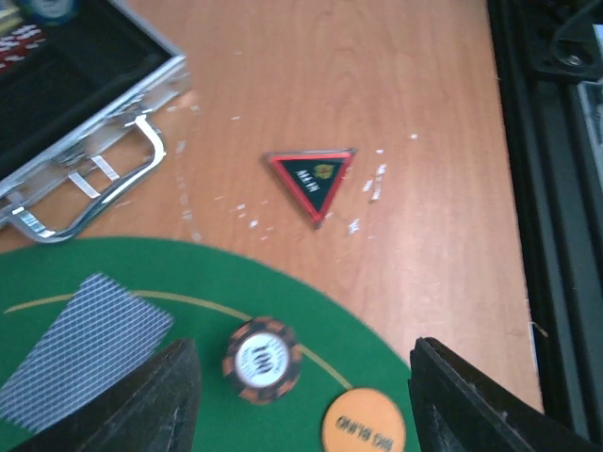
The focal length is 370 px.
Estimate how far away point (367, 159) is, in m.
0.283
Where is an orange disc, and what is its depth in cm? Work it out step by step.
Location: (363, 421)
Endpoints: (323, 419), (402, 419)
Size in the image = 402 - 323 = 79 px
Physical size: about 4.8 cm
Distance from the camera = focal length * physical size / size in the image = 370 * 4.8 / 79 = 22.5 cm
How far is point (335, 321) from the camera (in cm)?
23.9
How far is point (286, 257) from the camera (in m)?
0.252
